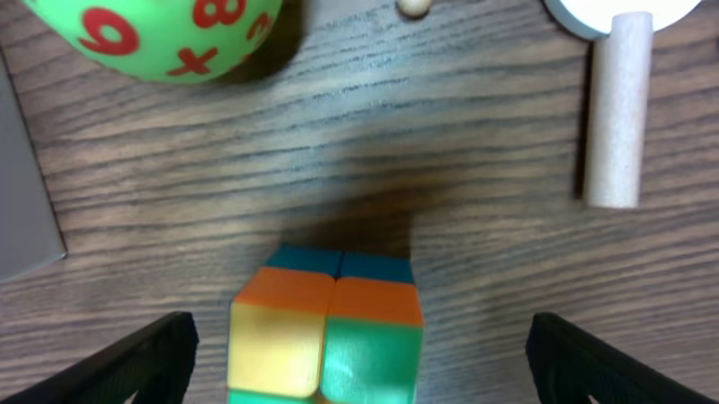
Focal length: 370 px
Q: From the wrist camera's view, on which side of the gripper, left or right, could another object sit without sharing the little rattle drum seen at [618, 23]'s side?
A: left
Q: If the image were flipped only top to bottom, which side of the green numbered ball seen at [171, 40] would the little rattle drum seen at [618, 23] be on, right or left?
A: right
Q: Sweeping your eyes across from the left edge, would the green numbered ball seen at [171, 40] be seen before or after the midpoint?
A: before
